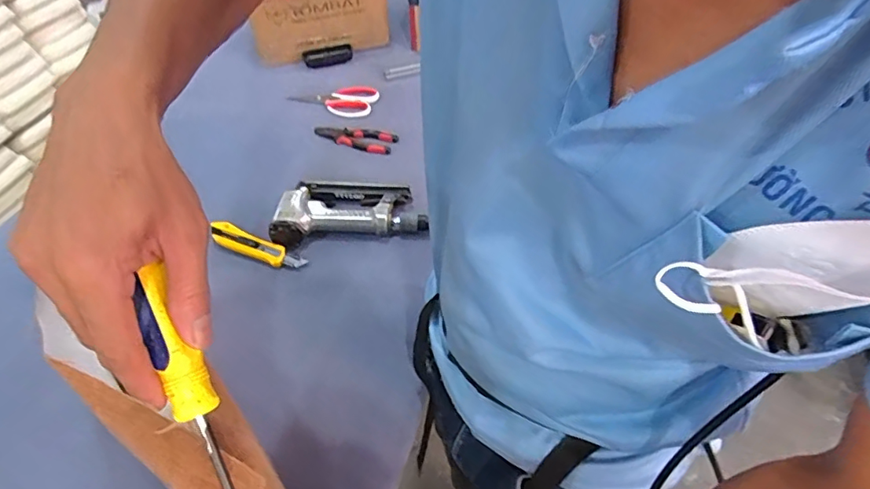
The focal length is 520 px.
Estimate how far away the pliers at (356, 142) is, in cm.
93.0
